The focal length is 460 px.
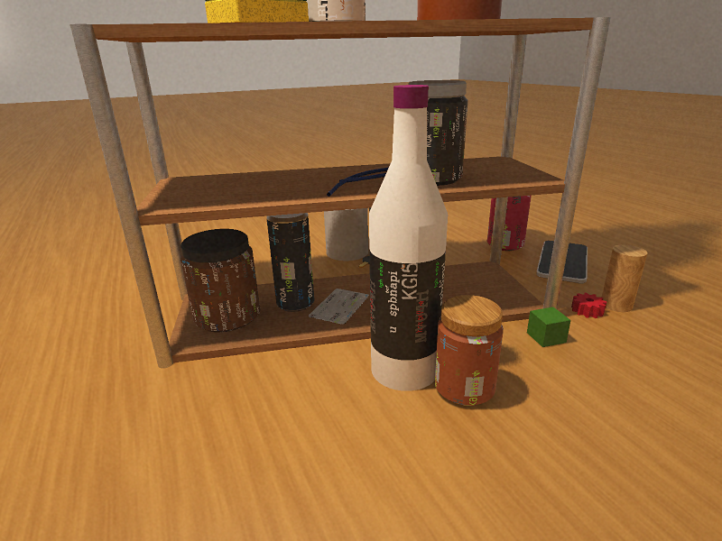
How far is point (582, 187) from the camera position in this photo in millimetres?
1184

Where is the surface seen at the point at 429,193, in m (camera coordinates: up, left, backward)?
(0.070, -0.062, -0.417)

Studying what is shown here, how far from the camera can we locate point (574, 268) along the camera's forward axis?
738mm

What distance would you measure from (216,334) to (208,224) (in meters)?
0.474

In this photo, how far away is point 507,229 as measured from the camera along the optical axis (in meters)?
0.804

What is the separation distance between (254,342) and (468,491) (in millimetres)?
302

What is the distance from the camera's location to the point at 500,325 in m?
0.441

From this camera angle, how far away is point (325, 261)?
80.5cm

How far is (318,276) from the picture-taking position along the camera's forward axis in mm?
750

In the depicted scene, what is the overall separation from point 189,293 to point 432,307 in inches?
11.97

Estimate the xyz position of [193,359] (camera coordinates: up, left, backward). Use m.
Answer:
(-0.106, 0.200, -0.550)

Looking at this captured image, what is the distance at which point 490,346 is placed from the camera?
43.6 centimetres

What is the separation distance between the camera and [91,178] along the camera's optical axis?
140.0 centimetres

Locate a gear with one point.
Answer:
(588, 305)

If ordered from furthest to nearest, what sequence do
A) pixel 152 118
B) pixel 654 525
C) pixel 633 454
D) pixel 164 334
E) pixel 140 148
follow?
pixel 140 148 > pixel 152 118 > pixel 164 334 > pixel 633 454 > pixel 654 525

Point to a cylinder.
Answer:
[624,277]

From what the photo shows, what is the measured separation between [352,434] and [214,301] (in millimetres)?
240

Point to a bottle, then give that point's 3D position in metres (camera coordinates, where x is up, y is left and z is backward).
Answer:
[407,253], at (0.015, -0.043, -0.425)

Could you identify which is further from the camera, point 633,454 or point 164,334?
point 164,334

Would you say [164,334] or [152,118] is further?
[152,118]

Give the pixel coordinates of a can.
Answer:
(291, 261)
